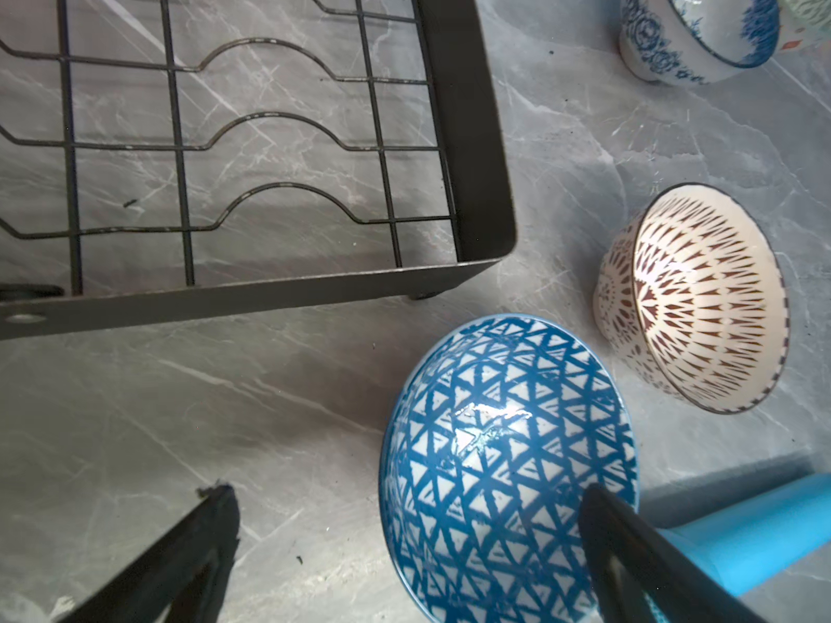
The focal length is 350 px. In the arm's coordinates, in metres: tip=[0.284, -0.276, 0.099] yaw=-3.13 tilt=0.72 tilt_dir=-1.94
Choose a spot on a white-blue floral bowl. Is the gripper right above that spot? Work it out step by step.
White-blue floral bowl: at (509, 429)
Going straight down, the gripper lands at: (381, 477)
Error right in the image ≈ 0.079 m
Error up in the image ≈ 0.006 m
Image right, in the arm's axes = (cos(yaw), sin(yaw)) = (cos(-3.13), sin(-3.13)) = (-1.000, -0.012)
Image up, in the arm's axes = (-sin(yaw), cos(yaw)) = (0.012, -1.000)
Move = error right × image right + error up × image up = 0.079 × (-1.000, -0.012) + 0.006 × (0.012, -1.000) = (-0.079, -0.007) m
Target = tip + move = (0.284, -0.276) + (-0.079, -0.007) = (0.205, -0.283) m
Length of the move = √((-0.079)² + (-0.007)²) = 0.079 m
Lined up (within 0.02 m)? 0.079 ≥ 0.02, so no
